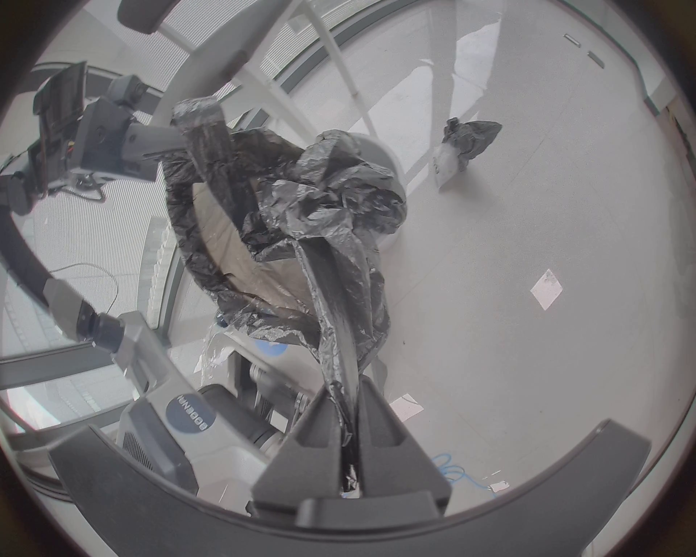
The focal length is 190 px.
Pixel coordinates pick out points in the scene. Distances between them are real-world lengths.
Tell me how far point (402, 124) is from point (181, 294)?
140.2 cm

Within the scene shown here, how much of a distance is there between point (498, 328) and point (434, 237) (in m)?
0.30

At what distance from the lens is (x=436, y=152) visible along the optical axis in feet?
1.28

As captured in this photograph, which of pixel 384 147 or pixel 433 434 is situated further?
pixel 433 434

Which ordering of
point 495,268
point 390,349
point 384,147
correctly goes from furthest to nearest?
point 390,349 > point 495,268 > point 384,147

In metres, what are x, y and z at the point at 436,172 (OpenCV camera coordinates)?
(0.226, -0.269, 0.404)

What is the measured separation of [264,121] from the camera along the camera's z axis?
0.62 m

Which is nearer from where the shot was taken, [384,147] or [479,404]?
[384,147]

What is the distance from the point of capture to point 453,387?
45.4cm

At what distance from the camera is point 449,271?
0.45m

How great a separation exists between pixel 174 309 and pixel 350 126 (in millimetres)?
1464

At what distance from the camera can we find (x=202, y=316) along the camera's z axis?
2.799ft

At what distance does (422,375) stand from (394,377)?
84 millimetres

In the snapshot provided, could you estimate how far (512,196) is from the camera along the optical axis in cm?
36.3

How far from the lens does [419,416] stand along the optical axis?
0.49 m

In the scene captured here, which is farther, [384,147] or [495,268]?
[495,268]

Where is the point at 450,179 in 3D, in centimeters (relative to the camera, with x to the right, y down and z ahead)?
(27.4, -26.3, 42.2)

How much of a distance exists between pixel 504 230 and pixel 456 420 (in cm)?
57.4

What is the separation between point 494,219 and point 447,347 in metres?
0.36

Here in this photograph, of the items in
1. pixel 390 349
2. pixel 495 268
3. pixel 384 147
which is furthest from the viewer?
pixel 390 349

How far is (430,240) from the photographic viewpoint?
45.7cm

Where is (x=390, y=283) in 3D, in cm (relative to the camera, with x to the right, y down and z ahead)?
(11.9, 1.0, 50.5)

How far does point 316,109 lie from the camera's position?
54.4 centimetres
